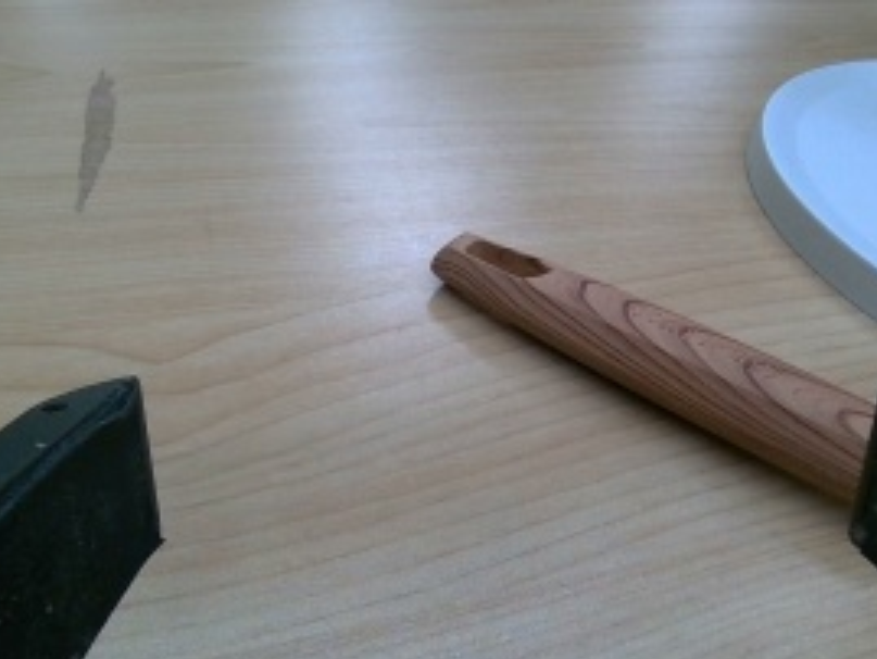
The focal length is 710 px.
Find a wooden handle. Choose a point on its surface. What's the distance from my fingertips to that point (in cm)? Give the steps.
Where the fingertips would meet: at (493, 404), depth ≈ 11.2 cm
Wooden handle: at (653, 350), depth ≈ 15.3 cm
Ahead = object depth - fingertip depth = 15.3 - 11.2 = 4.1 cm
Right of the fingertips ≈ 3.8 cm
Down from the fingertips ≈ -1.1 cm
Total distance = √(ahead² + right² + down²) = √(4.1² + 3.8² + (-1.1)²) = 5.7 cm
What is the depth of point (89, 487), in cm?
7.3
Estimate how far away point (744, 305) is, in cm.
19.2
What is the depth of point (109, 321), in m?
0.17
